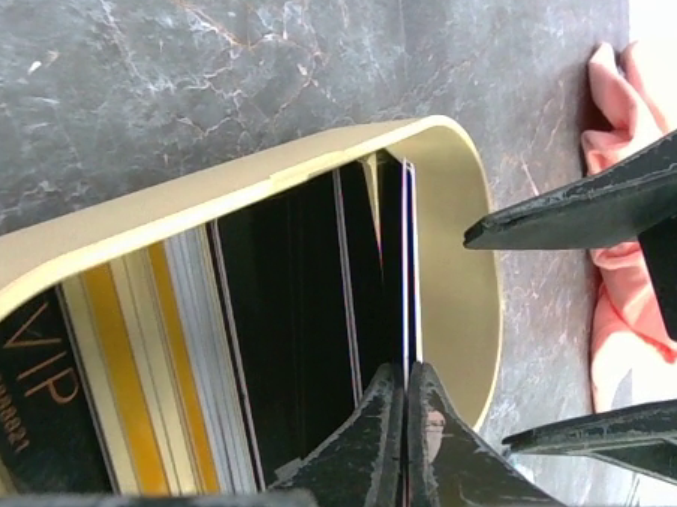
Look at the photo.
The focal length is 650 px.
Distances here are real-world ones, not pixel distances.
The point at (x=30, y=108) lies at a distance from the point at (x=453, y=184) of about 12.4 centimeters.
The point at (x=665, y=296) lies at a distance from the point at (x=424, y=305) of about 8.3 centimeters.
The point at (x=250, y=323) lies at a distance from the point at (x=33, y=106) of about 7.5 centimeters.
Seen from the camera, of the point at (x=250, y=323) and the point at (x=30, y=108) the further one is the point at (x=250, y=323).
